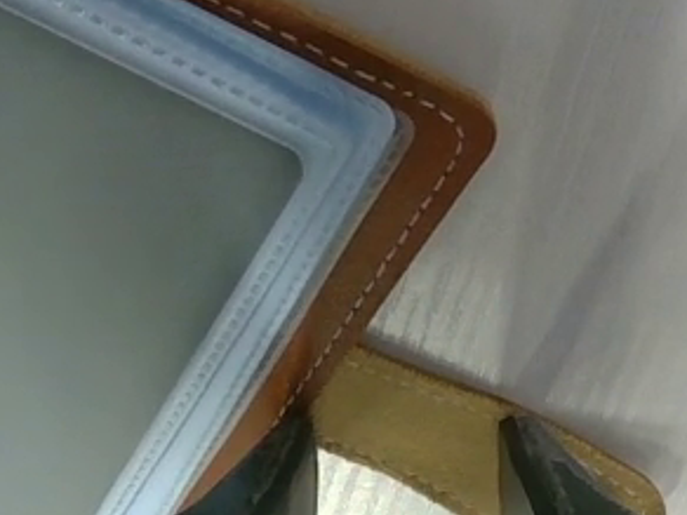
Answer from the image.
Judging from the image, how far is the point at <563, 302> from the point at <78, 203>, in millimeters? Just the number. 64
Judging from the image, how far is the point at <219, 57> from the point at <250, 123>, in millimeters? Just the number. 8
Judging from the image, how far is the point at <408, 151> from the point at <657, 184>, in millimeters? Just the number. 32
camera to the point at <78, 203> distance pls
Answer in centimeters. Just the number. 11.8
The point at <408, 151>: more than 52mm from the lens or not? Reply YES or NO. YES
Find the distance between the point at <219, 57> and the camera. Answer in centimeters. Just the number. 10.9
